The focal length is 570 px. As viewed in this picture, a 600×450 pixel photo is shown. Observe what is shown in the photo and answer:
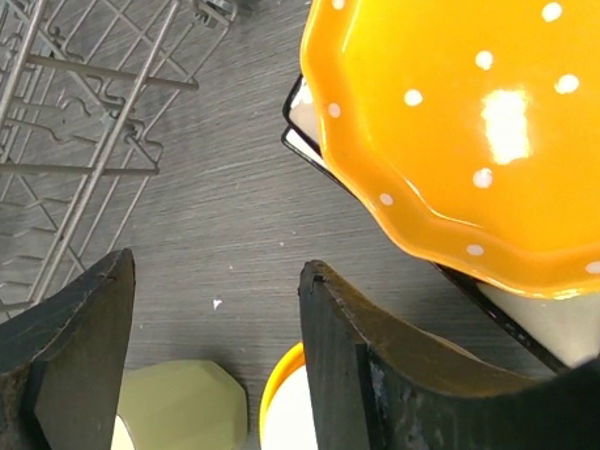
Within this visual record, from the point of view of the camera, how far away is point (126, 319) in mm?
135

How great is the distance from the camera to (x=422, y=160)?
0.257 meters

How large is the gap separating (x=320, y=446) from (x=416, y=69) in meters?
0.182

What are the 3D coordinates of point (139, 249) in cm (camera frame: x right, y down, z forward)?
(-12.7, 1.9, 43.4)

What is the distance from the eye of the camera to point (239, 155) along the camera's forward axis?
37.8cm

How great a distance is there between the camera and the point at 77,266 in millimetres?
427

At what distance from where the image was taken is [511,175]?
0.241 metres

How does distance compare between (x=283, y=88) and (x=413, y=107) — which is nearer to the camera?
(x=413, y=107)

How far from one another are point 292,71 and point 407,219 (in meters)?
0.143

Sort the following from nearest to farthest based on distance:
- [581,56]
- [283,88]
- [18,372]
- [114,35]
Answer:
[18,372], [581,56], [283,88], [114,35]

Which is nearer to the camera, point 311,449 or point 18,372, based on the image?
point 18,372

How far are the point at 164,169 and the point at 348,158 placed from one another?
0.646 ft

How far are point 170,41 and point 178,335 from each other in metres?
0.219

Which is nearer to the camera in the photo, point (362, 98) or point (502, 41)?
point (502, 41)

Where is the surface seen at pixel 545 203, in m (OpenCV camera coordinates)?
(0.096, -0.009, 0.237)

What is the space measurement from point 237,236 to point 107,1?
0.214 metres

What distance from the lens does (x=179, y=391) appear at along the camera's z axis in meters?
0.333

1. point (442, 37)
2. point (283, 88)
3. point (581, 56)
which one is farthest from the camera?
point (283, 88)

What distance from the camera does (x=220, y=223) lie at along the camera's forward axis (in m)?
0.389

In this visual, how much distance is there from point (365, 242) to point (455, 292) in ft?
0.183

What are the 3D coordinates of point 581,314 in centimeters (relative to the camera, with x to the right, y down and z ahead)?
(11.6, 3.7, 25.4)

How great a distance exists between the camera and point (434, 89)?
0.250 meters

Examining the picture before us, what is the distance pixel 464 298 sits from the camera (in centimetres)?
30.8
